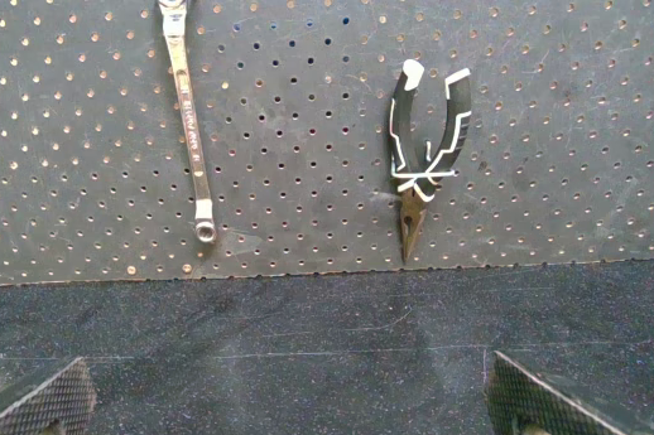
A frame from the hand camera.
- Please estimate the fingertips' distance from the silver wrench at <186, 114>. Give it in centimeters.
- 24.8cm away.
